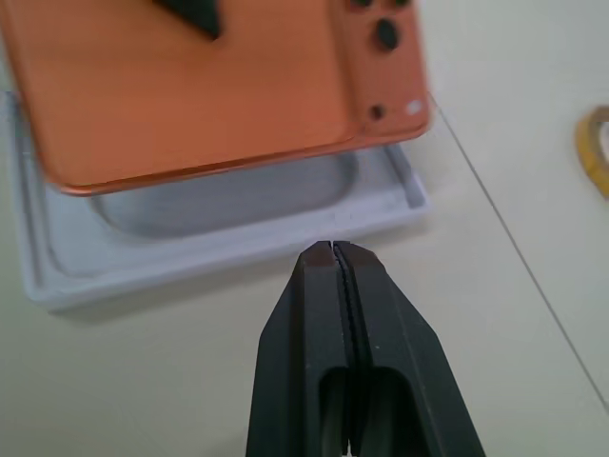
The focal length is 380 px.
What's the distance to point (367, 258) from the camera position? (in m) 0.083 m
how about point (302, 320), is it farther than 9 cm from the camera No
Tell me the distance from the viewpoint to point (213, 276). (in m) 0.181 m
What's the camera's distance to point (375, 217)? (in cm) 22.3 cm
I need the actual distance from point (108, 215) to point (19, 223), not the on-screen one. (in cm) 3.6 cm
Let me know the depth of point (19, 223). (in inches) 6.6 in
